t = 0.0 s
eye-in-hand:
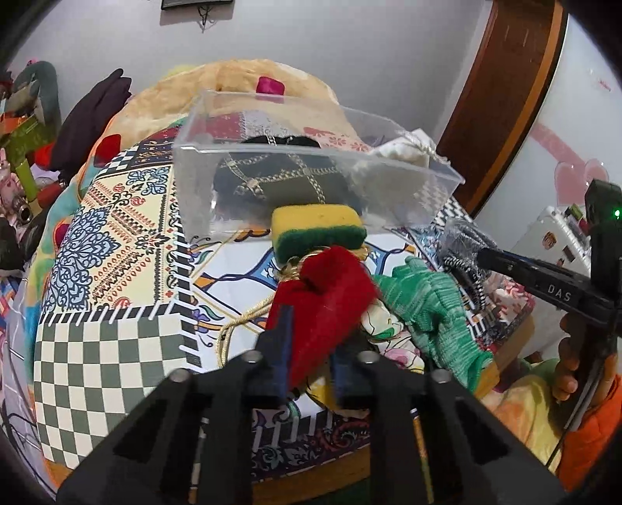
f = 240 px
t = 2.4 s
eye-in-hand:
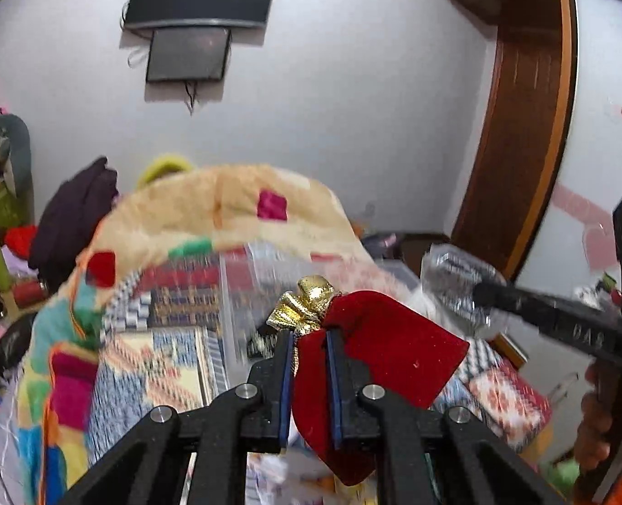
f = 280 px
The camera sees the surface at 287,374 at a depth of 3.5 inches.
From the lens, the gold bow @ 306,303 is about 5.8 inches away.
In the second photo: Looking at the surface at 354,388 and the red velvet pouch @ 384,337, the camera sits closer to the surface at 354,388.
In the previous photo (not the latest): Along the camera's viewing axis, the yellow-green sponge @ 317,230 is 6.0 inches out.
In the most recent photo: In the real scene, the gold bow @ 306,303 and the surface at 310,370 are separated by 1.7 inches, point to point.
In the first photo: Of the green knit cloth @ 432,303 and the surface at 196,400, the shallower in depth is the surface at 196,400.
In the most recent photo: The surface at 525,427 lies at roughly 8.7 inches from the camera.
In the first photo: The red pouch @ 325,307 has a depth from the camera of 4.1 inches.
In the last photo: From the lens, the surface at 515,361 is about 39.7 inches away.
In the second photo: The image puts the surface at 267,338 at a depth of 10.8 inches.
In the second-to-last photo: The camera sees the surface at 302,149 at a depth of 5.4 inches.
